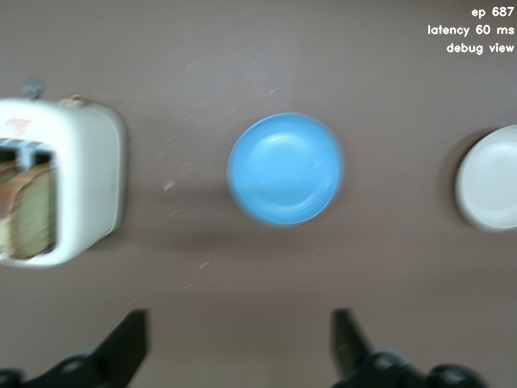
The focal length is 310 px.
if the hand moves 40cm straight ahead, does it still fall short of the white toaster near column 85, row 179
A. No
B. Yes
A
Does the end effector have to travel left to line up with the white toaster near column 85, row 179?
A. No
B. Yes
B
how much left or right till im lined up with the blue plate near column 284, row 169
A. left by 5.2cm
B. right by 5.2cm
B
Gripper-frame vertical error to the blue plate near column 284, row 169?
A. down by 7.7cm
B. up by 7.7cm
B
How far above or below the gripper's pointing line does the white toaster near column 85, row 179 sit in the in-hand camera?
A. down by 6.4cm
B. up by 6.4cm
B
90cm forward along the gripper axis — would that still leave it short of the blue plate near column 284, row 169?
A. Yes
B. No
B
